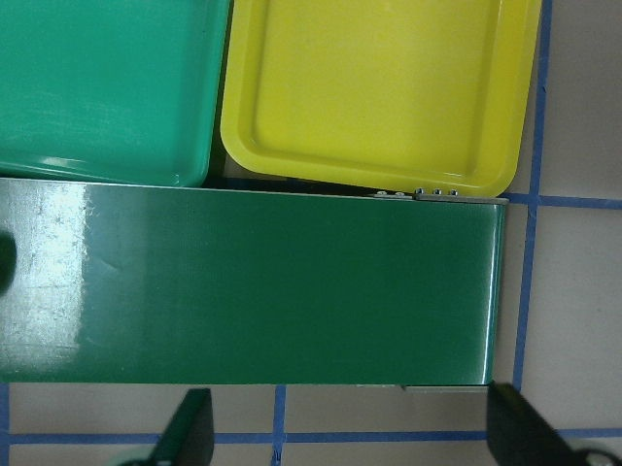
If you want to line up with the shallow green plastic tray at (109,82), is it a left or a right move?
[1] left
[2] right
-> 1
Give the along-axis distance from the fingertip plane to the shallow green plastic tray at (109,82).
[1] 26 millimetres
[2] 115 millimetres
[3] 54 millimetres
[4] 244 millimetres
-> 4
